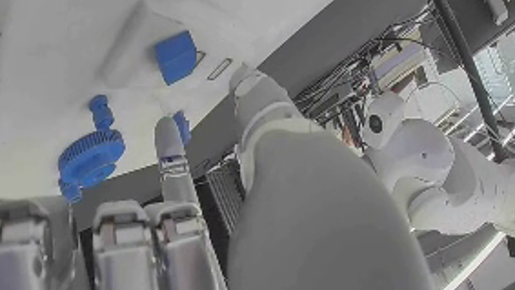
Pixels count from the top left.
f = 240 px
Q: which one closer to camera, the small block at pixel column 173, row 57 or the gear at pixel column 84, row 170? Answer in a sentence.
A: Looking at the small block at pixel column 173, row 57 and the gear at pixel column 84, row 170, what sits nearer the lens is the small block.
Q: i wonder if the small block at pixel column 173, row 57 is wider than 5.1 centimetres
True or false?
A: False.
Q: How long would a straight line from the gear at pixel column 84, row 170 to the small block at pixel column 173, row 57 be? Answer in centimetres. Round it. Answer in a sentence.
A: The actual distance between the gear at pixel column 84, row 170 and the small block at pixel column 173, row 57 is close to 12 centimetres.
